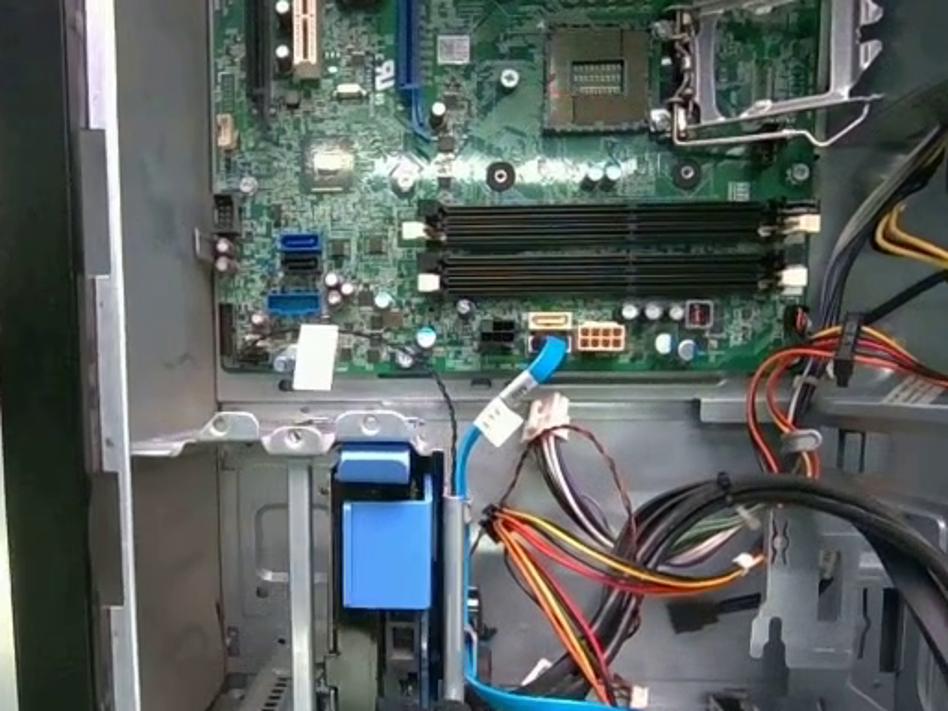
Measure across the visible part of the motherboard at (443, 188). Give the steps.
Actual size ~ 24.2 cm
Edges: (217, 188), (814, 188)
Size in pixels = 814 - 217 = 597 px
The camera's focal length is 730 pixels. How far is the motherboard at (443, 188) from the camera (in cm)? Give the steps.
Distance from the camera = focal length * actual size / size in pixels = 730 * 24.2 / 597 = 29.6 cm
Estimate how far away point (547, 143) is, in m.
0.295
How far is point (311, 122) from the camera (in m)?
0.300
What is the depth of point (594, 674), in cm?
25.4
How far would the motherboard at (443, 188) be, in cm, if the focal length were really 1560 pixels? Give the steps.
Distance from the camera = focal length * actual size / size in pixels = 1560 * 24.2 / 597 = 63.2 cm
